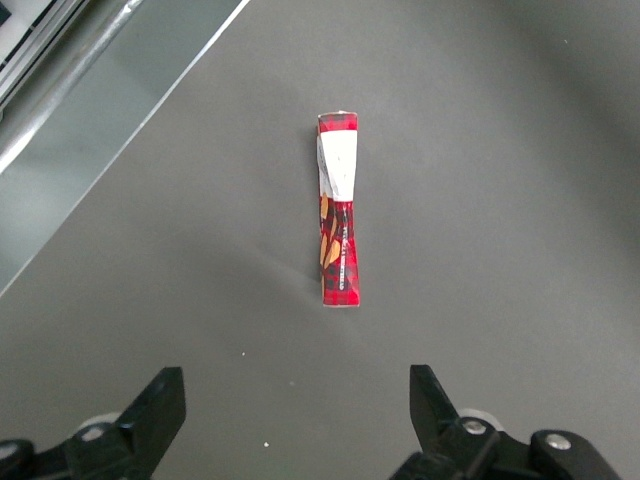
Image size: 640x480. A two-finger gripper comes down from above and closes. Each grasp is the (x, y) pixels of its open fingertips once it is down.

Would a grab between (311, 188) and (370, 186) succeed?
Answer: Yes

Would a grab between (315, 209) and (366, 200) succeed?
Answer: Yes

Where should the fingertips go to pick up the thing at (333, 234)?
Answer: [[319, 212], [360, 211]]

